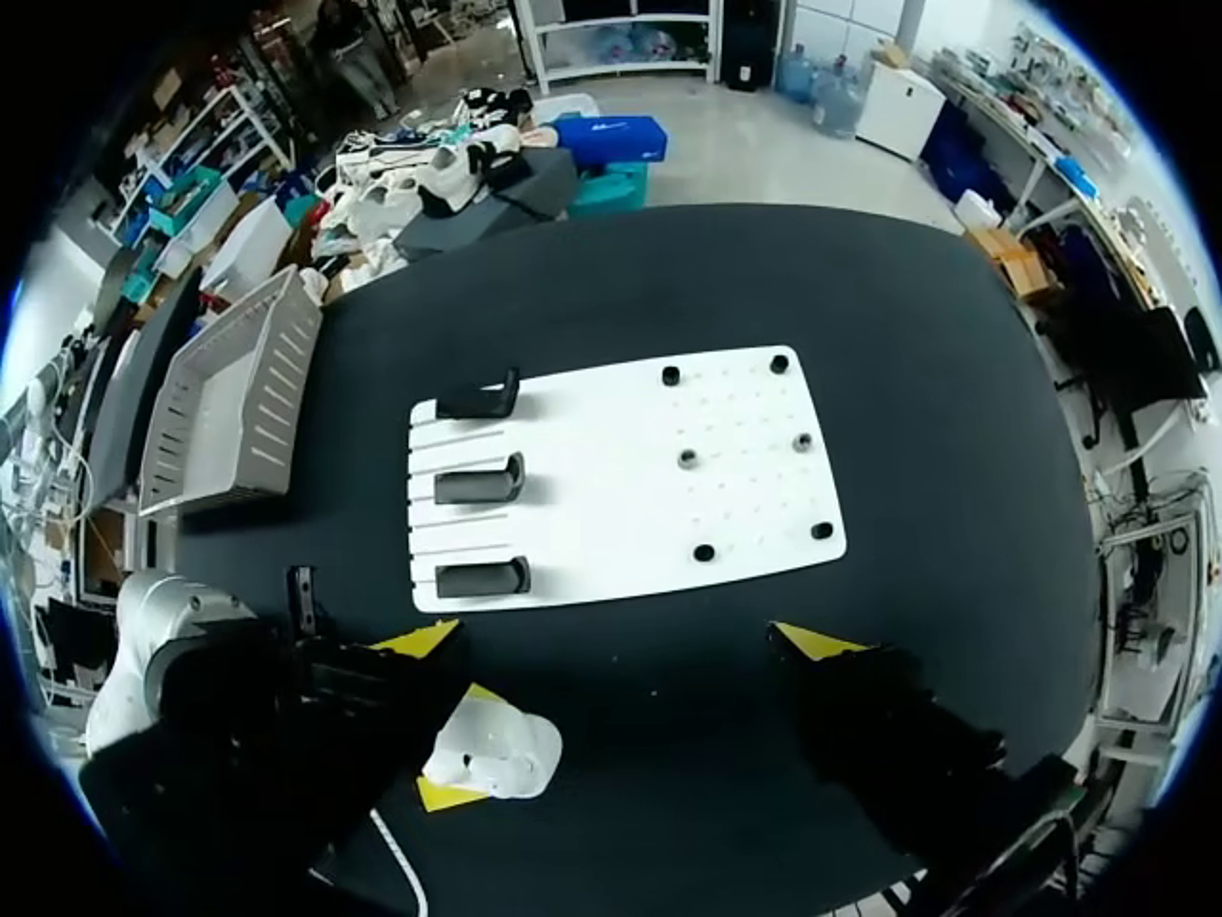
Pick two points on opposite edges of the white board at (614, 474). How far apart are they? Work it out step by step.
Physical span ≈ 15.7 cm
Edge pixels: (597, 367), (634, 594)
Apparent span = √((634 − 597)² + (594 − 367)²) = 230 px
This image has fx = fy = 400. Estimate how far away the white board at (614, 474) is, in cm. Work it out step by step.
Depth = focal length × physical span ÷ apparent span = 400 × 15.7 ÷ 230 = 27.3 cm
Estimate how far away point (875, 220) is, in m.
0.319
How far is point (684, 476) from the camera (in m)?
0.257
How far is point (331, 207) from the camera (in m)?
0.686
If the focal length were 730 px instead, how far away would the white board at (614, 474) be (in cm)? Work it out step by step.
Depth = focal length × physical span ÷ apparent span = 730 × 15.7 ÷ 230 = 49.8 cm
